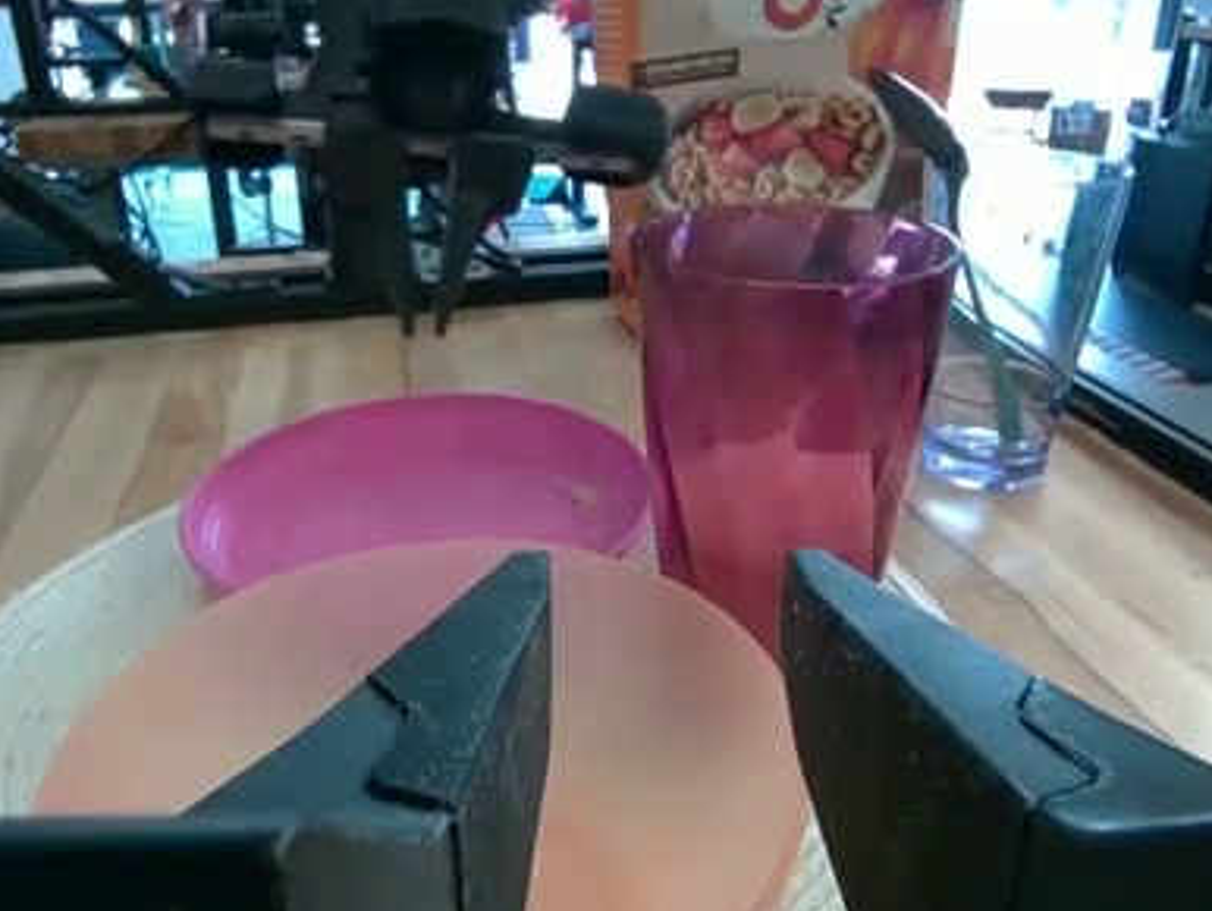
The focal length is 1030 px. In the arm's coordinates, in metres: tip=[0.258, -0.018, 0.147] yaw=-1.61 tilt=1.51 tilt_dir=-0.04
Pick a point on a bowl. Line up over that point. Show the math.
Bowl: pixel (670, 654)
Going straight down, the gripper lands: below the image
Error right in the image ≈ 0.011 m
Error up in the image ≈ 0.139 m
Image right, in the arm's axes = (cos(yaw), sin(yaw)) = (cos(-1.61), sin(-1.61)) = (-0.039, -0.999)
Image up, in the arm's axes = (-sin(yaw), cos(yaw)) = (0.999, -0.039)
Move = error right × image right + error up × image up = 0.011 × (-0.039, -0.999) + 0.139 × (0.999, -0.039) = (0.138, -0.016) m
Goal = tip + move = (0.258, -0.018) + (0.138, -0.016) = (0.396, -0.034) m
Distance to move = √(0.138² + (-0.016)²) = 0.139 m
Lined up to begin with (within 0.02 m)? 0.139 ≥ 0.02, so no
